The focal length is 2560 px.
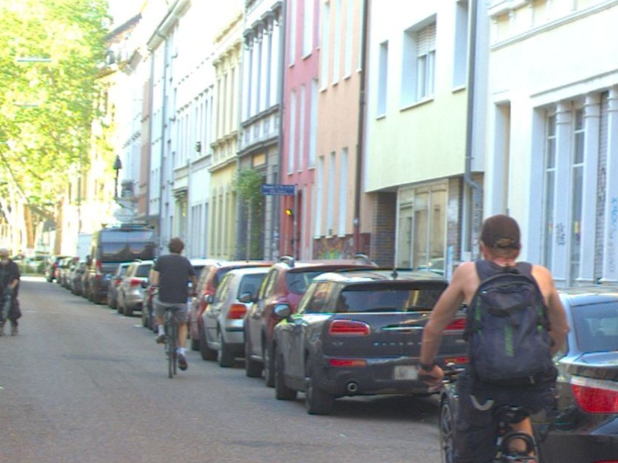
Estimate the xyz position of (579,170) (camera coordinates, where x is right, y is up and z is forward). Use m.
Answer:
(3.58, 0.81, 33.78)

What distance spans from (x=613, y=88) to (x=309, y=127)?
33462 millimetres

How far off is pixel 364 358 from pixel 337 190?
1247 inches

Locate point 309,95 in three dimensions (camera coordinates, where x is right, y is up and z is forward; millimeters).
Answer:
(6, 3441, 65477)

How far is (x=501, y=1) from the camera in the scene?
3855 centimetres

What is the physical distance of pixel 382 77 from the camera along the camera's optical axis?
51265 millimetres

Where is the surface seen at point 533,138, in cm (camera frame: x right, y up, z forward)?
(321, 132, 3656)

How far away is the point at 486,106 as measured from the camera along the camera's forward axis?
3961cm

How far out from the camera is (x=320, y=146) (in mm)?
62517

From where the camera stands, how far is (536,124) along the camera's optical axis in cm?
3651

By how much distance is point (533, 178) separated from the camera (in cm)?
3653

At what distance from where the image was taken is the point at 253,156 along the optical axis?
78.9 m

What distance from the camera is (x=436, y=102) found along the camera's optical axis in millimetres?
45798

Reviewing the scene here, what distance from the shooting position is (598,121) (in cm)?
3377

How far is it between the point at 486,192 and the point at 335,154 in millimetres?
19918

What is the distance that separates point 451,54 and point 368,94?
8.48 metres

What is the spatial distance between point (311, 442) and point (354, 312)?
394 cm

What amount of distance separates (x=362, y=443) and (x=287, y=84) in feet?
162
